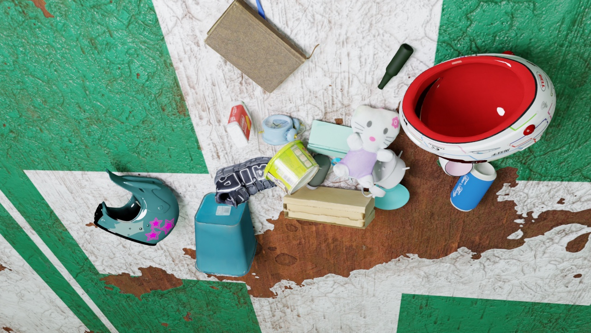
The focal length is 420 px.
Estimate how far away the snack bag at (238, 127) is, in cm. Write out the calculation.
Endpoints: (243, 102), (235, 145)
Physical span: about 11.6 cm
Apparent span = sqrt((243 - 235)^2 + (145 - 102)^2) = 44 px
Distance = focal length * physical span / apparent span = 420 * 11.6 / 44 = 110.7 cm
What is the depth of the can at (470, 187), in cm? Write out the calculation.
Endpoints: (487, 162), (456, 208)
Physical span: about 15.8 cm
Apparent span = sqrt((487 - 456)^2 + (208 - 162)^2) = 55 px
Distance = focal length * physical span / apparent span = 420 * 15.8 / 55 = 120.7 cm
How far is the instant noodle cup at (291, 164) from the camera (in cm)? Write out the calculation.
Endpoints: (266, 179), (302, 142)
Physical span: about 14.4 cm
Apparent span = sqrt((302 - 266)^2 + (179 - 142)^2) = 52 px
Distance = focal length * physical span / apparent span = 420 * 14.4 / 52 = 116.3 cm
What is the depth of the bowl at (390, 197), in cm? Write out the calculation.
Endpoints: (374, 201), (409, 194)
Physical span: about 10.8 cm
Apparent span = sqrt((409 - 374)^2 + (201 - 194)^2) = 36 px
Distance = focal length * physical span / apparent span = 420 * 10.8 / 36 = 126.0 cm
